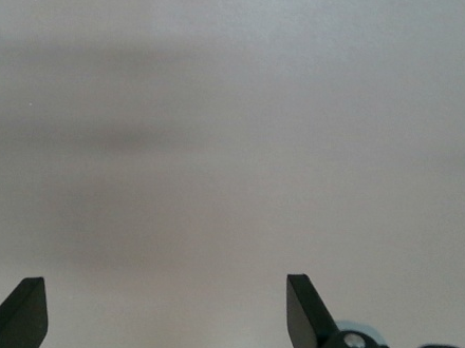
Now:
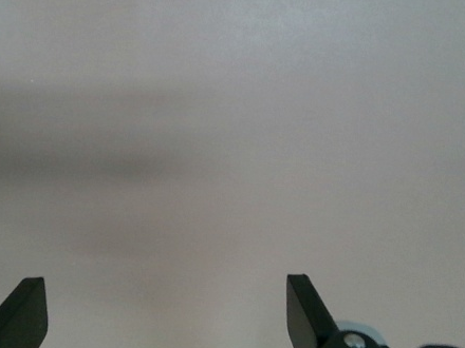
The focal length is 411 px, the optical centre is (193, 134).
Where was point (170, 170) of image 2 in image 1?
[177, 205]
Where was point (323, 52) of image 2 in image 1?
[352, 89]
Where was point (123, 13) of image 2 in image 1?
[132, 35]
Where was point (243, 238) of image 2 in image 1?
[251, 279]
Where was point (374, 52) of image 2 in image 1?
[407, 92]
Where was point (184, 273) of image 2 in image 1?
[186, 311]
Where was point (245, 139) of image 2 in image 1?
[260, 178]
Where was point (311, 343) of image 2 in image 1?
on the gripper
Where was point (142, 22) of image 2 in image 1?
[153, 47]
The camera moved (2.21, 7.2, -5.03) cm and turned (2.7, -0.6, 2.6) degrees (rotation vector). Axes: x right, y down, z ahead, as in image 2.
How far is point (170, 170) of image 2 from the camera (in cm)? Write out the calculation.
Match in image 1: (177, 205)
Lens distortion: small
Corrected for the turn = (177, 205) rotated by (-2.7, 0.6, -2.6) degrees = (185, 226)
Shift in y = 226 − 170 = 56 px
Pixels from centre = 226 − 134 = 92 px
Depth = (focal length × move down − pixels from centre × move ahead) / shift = (411 × 7.2 − 92 × (-5.03)) / 56 = (2959.2 − (-462.76)) / 56 = 3421.96 / 56 = 61.1 cm
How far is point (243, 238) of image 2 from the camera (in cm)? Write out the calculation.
Match in image 1: (251, 279)
Lens distortion: small
Corrected for the turn = (251, 279) rotated by (-2.7, 0.6, -2.6) degrees = (264, 298)
Shift in y = 298 − 238 = 60 px
Pixels from centre = 298 − 134 = 164 px
Depth = (focal length × move down − pixels from centre × move ahead) / shift = (411 × 7.2 − 164 × (-5.03)) / 60 = (2959.2 − (-824.92)) / 60 = 3784.12 / 60 = 63.1 cm
